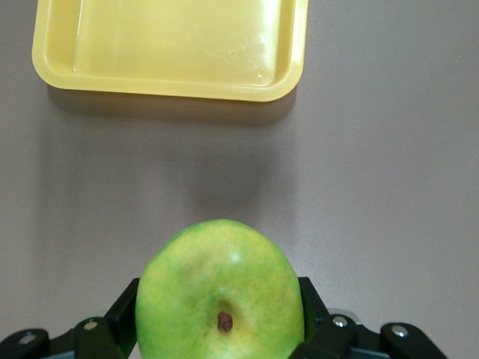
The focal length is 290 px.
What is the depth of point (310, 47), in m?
0.296
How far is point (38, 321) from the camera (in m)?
0.289
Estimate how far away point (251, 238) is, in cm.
11.9
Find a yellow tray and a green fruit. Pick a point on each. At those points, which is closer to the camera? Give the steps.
Yellow tray: at (174, 46), depth ≈ 29.8 cm
Green fruit: at (221, 292), depth ≈ 10.8 cm
Depths: 10.8 < 29.8
Closer: green fruit
